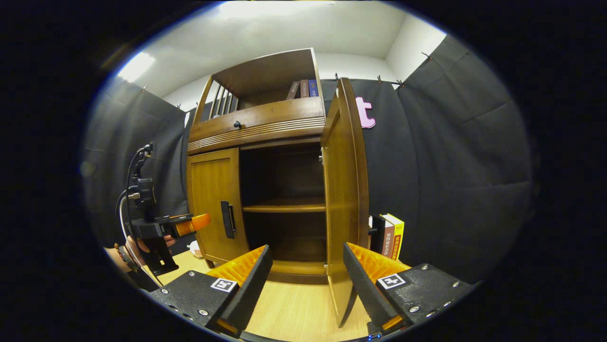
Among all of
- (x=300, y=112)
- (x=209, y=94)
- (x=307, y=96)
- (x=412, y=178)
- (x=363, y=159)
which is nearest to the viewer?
(x=363, y=159)

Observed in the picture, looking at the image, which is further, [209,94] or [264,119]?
[209,94]

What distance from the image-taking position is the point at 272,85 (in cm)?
77.9

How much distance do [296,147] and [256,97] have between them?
66.7 centimetres

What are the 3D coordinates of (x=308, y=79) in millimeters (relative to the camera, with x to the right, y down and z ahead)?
(22, -632, 732)

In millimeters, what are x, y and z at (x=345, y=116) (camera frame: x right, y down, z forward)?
(42, -68, 143)

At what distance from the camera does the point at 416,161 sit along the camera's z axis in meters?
0.814

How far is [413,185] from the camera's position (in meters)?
0.807

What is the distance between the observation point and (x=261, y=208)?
0.447 m

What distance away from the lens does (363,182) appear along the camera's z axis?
0.415 feet

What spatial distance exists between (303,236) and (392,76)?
1.662 m

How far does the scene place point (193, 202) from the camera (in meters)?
0.486

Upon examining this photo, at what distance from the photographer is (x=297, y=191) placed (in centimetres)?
78.6

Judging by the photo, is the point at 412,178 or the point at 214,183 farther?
the point at 412,178

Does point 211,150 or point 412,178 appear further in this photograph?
point 412,178

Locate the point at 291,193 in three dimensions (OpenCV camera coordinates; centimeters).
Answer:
(-6.7, 11.2, 79.0)

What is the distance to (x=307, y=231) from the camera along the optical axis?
0.782 m

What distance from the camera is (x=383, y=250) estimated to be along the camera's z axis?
406 mm

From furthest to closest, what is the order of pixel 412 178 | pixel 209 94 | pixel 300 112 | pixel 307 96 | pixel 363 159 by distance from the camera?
pixel 209 94, pixel 412 178, pixel 307 96, pixel 300 112, pixel 363 159

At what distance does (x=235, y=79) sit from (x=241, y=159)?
0.625 m

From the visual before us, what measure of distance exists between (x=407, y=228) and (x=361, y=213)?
985 millimetres

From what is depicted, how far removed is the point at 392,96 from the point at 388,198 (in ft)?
2.852

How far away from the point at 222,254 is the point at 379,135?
1.135 meters
